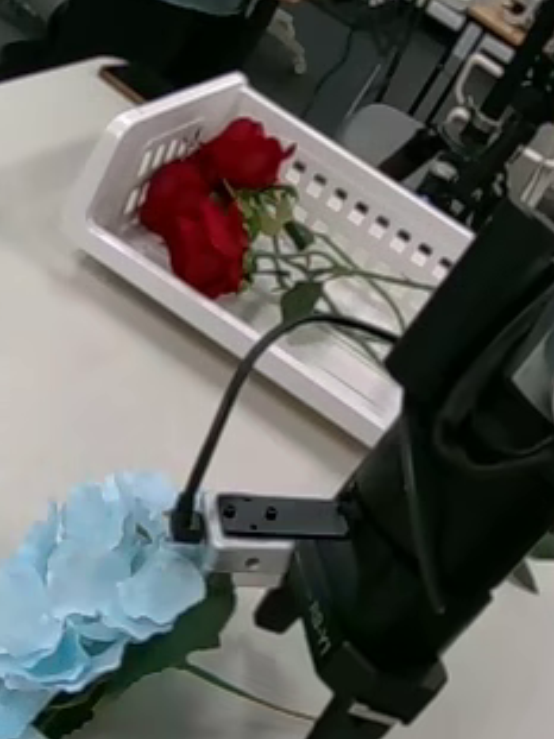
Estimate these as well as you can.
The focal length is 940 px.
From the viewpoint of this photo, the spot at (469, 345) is 15.4in away.
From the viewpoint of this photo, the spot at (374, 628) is 16.9in away.
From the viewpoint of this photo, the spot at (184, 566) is 16.9in away.
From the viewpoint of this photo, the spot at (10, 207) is 30.6in away.
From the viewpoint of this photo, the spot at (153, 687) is 20.0in away.
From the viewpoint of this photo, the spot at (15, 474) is 22.5in away.
